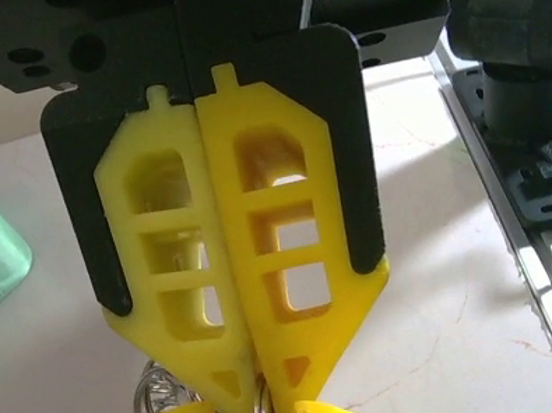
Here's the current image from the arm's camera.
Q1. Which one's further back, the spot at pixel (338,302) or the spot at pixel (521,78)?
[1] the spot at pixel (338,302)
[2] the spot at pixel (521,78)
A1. [2] the spot at pixel (521,78)

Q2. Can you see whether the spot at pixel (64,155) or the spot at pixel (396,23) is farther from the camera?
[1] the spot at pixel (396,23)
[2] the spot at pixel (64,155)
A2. [1] the spot at pixel (396,23)

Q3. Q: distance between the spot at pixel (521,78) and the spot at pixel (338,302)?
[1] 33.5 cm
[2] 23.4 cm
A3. [1] 33.5 cm

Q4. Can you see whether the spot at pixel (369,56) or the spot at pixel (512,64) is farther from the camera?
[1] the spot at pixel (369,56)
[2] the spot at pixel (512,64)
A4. [2] the spot at pixel (512,64)

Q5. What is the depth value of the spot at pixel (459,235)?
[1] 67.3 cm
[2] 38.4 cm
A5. [2] 38.4 cm

